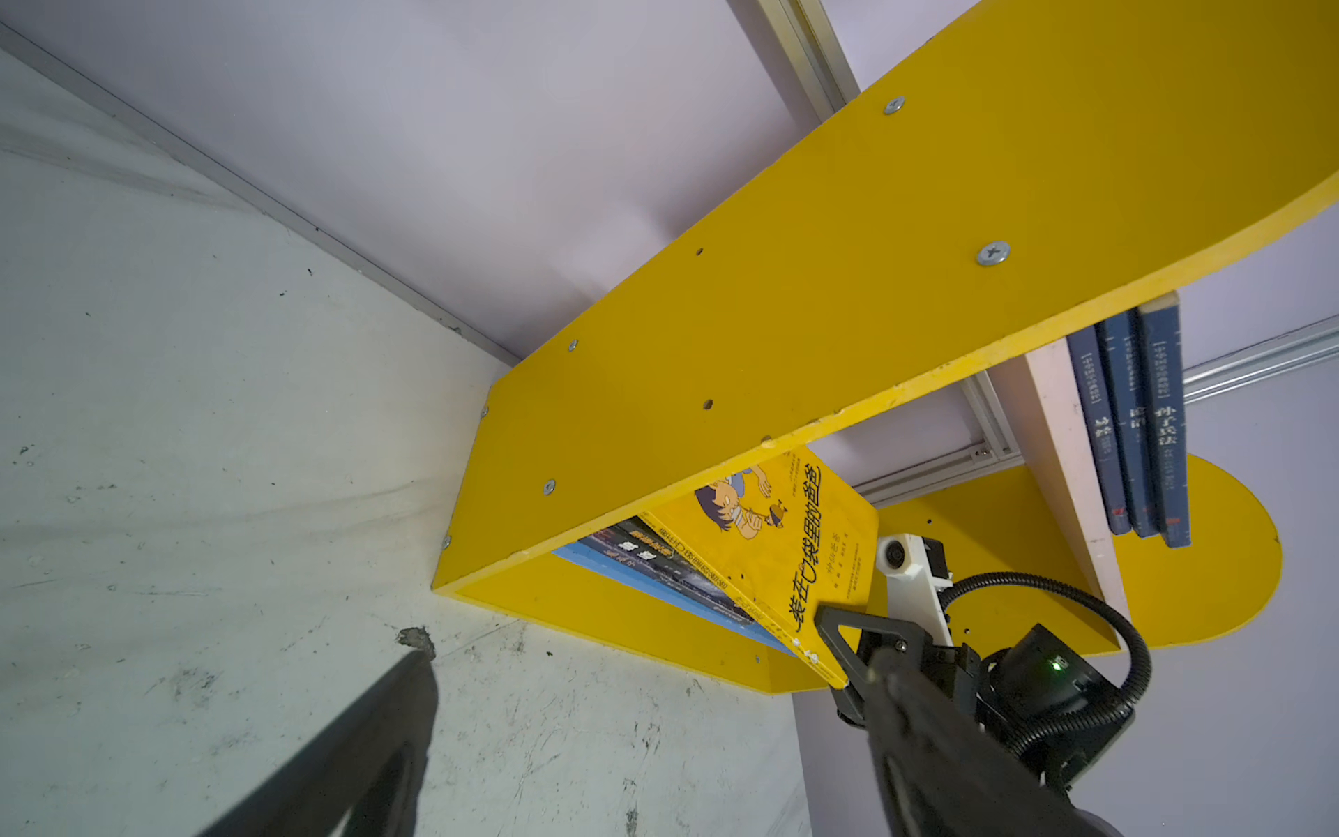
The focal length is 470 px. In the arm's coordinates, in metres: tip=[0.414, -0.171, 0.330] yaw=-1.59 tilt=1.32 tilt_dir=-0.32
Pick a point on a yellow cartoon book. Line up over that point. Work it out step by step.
Yellow cartoon book: at (774, 530)
Where the gripper would land: (205, 789)
Error right in the picture ≈ 0.215 m
Error up in the picture ≈ 0.139 m
Picture right, in the arm's axes = (cos(yaw), sin(yaw)) = (cos(-1.59), sin(-1.59)) = (-0.019, -1.000)
Picture up, in the arm's axes = (-sin(yaw), cos(yaw)) = (1.000, -0.019)
Move = error right × picture right + error up × picture up = 0.215 × (-0.019, -1.000) + 0.139 × (1.000, -0.019) = (0.135, -0.218) m
Goal = tip + move = (0.414, -0.171) + (0.135, -0.218) = (0.549, -0.389) m
Distance to move = √(0.135² + (-0.218)²) = 0.256 m
Already lined up (within 0.02 m)? 0.256 ≥ 0.02, so no
